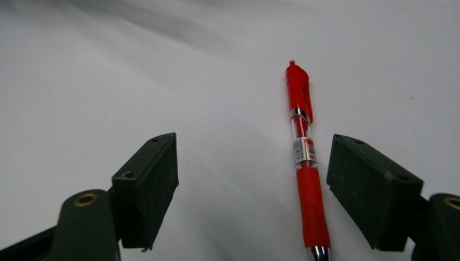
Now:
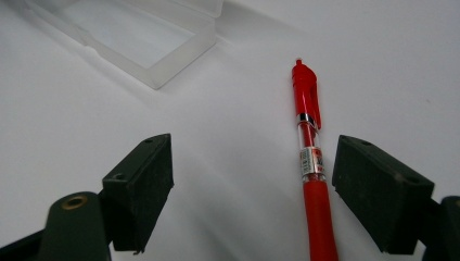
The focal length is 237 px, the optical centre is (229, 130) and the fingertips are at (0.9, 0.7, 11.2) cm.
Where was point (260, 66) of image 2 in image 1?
[256, 67]
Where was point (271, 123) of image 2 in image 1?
[266, 118]
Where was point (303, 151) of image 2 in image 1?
[296, 142]
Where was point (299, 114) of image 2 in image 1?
[293, 109]
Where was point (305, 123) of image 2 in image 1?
[298, 116]
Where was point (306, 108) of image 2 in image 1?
[298, 103]
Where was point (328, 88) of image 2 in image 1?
[320, 88]
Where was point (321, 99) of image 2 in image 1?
[313, 97]
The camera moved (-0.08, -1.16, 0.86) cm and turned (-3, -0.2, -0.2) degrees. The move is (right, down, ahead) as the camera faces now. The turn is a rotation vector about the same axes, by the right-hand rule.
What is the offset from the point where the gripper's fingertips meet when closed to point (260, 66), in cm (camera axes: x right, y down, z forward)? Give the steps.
Match in image 1: (256, 67)
Lens distortion: small
Without the rotation = (256, 67) rotated by (3, 0.2, 0.2) degrees = (258, 54)
Disparity in y = 54 - 66 = -12 px
Pixels from centre = 54 - 130 = -76 px
Depth = (focal length * move down - pixels from centre * move ahead) / disparity = (237 * (-1.16) - (-76) * 0.86) / (-12) = (-274.92 - (-65.36)) / (-12) = -209.56 / (-12) = 17.5 cm
Right of the camera = (x - centre x) * depth / focal length = (260 - 229) * 17.5 / 237 = 2.3 cm
Down from the camera = (y - centre y) * depth / focal length = (66 - 130) * 17.5 / 237 = -4.7 cm
Offset = (right, down, depth) - fingertips = (2.3, -4.7, 17.5) - (0.9, 0.7, 11.2) = (1.4, -5.4, 6.3) cm
Between the fingers? no
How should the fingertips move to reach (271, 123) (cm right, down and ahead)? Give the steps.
Match in image 1: (266, 118)
Lens distortion: small
Without the rotation = (266, 118) rotated by (3, 0.2, 0.2) degrees = (267, 106)
Disparity in y = 106 - 123 = -17 px
Pixels from centre = 106 - 130 = -24 px
Depth = (focal length * move down - pixels from centre * move ahead) / disparity = (237 * (-1.16) - (-24) * 0.86) / (-17) = (-274.92 - (-20.64)) / (-17) = -254.28 / (-17) = 15.0 cm
Right of the camera = (x - centre x) * depth / focal length = (271 - 229) * 15.0 / 237 = 2.7 cm
Down from the camera = (y - centre y) * depth / focal length = (123 - 130) * 15.0 / 237 = -0.4 cm
Offset = (right, down, depth) - fingertips = (2.7, -0.4, 15.0) - (0.9, 0.7, 11.2) = (1.8, -1.1, 3.8) cm
Between the fingers? no
